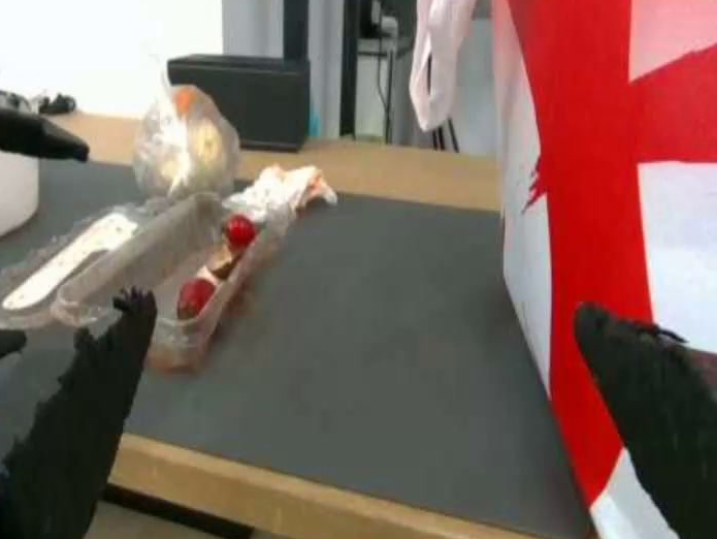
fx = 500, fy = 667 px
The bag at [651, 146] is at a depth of 170 mm.
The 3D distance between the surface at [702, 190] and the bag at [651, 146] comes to 19 mm.
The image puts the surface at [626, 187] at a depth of 181 mm.
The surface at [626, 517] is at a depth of 192 mm.
